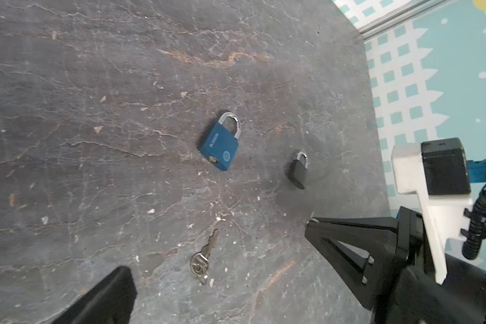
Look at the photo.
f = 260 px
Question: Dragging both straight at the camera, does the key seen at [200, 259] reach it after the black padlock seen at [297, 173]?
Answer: No

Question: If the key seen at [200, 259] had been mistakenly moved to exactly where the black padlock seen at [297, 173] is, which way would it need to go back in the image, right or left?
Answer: Left

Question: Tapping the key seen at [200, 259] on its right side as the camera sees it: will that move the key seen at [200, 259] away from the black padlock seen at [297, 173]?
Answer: Yes

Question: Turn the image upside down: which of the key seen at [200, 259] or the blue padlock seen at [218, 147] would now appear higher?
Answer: The key

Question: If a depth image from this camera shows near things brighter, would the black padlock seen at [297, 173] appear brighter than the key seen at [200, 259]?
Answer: No

